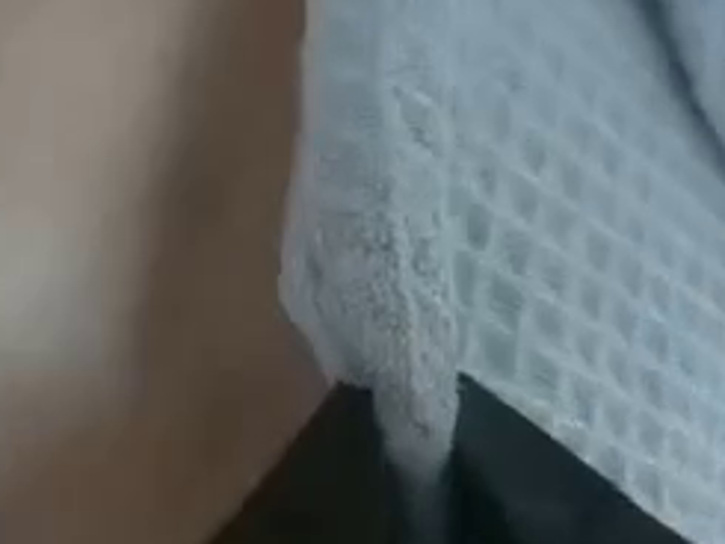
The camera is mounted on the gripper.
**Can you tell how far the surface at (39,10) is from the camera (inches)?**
Around 3.8 inches.

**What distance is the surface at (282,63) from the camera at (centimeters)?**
It's 11.4 centimeters away.

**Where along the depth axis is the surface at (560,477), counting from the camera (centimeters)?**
Somewhere near 8.0 centimeters.

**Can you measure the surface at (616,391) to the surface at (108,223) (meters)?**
roughly 0.072 meters

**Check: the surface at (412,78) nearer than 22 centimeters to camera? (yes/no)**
yes

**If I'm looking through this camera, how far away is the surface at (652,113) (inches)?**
5.5 inches or so.

